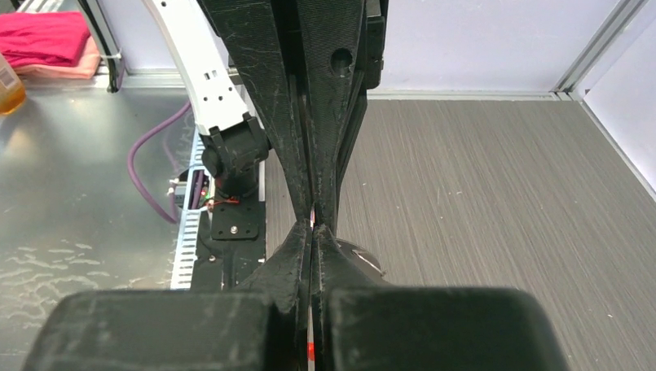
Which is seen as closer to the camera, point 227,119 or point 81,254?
point 227,119

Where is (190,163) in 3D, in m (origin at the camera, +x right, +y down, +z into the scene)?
(-0.237, -0.038, 0.599)

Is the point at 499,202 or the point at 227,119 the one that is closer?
the point at 227,119

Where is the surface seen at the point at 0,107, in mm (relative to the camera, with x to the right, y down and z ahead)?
(-580, -138, 605)

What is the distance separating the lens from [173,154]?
60.7cm

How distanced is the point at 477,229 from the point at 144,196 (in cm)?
53.4

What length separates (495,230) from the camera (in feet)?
1.901

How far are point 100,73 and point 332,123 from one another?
77.0 centimetres

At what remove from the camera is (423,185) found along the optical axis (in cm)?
62.1

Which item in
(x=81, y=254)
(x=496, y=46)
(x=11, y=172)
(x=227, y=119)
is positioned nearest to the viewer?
(x=227, y=119)

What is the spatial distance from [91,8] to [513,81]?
903 mm

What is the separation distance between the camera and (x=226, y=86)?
0.437m

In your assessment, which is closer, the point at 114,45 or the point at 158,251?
the point at 158,251

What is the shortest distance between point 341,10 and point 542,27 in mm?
828

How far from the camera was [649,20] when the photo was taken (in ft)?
2.289

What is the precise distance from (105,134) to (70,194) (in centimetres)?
13.2

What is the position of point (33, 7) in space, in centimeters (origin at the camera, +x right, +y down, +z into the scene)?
(-71.0, -42.8, 82.7)

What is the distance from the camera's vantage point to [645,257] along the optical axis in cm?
57.7

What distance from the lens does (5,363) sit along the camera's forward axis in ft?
1.300

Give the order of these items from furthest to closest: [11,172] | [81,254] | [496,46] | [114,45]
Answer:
[496,46] → [114,45] → [11,172] → [81,254]

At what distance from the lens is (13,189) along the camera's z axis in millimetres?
532

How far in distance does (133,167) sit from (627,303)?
78.4cm

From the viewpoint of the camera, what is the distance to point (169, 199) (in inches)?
21.69
